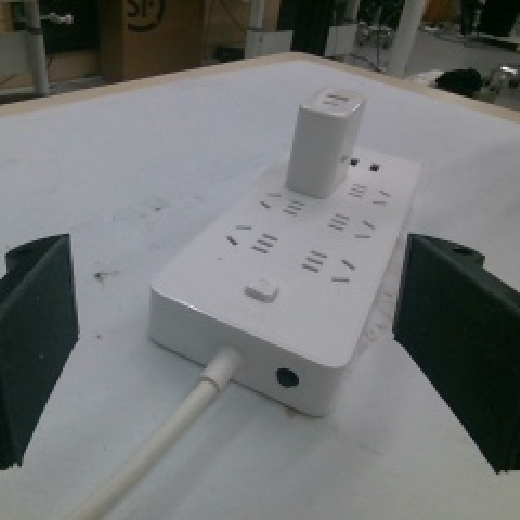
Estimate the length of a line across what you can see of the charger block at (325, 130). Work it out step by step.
Actual size ≈ 6.2 cm
Opposite edges: (307, 196), (337, 89)
Size in the image = √((337 - 307)² + (196 - 89)²) = 111 px
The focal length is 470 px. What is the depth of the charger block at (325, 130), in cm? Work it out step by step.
Distance from the camera = focal length × actual size / size in the image = 470 × 6.2 / 111 = 26.3 cm
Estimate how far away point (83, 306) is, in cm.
22.8
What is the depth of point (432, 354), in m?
0.10
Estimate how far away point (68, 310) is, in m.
0.11
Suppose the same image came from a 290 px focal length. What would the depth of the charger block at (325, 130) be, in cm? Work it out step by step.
Distance from the camera = focal length × actual size / size in the image = 290 × 6.2 / 111 = 16.2 cm
